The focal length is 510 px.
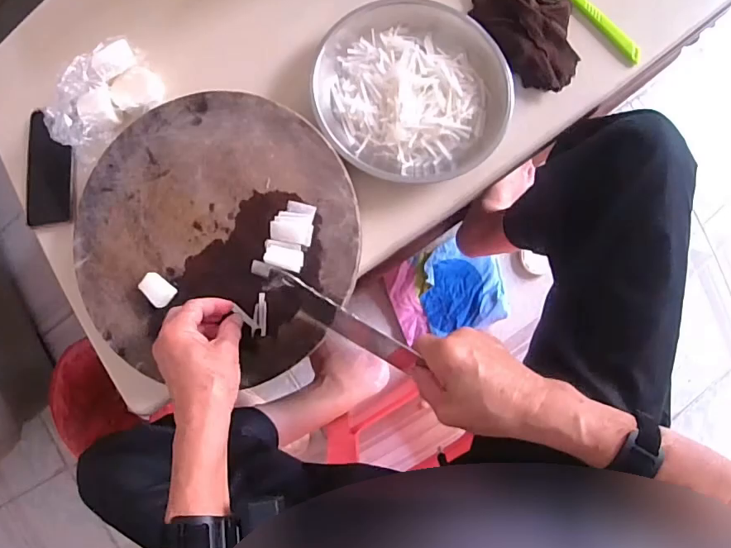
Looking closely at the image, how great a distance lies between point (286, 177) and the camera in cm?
49.0

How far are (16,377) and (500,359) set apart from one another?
3.069 feet

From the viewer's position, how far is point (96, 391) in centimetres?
82.1

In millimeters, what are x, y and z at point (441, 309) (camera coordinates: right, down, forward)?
(145, 66, 962)

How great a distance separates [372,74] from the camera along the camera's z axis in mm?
514

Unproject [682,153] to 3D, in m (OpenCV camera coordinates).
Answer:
(0.302, -0.111, 0.399)

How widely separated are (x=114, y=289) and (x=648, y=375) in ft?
1.734

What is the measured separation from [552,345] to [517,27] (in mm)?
327

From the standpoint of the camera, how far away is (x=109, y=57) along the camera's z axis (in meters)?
0.476

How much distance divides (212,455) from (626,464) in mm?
313

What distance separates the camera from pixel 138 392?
51.7 centimetres

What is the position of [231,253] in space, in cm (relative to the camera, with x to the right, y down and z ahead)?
(-13.2, -2.1, 48.9)

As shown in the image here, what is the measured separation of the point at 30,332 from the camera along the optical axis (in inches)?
38.52

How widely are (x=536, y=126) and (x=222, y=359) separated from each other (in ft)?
1.300

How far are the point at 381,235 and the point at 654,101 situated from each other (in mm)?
848

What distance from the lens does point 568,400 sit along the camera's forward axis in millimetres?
344

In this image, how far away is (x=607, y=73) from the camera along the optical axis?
1.675ft

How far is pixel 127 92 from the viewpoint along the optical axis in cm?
49.7
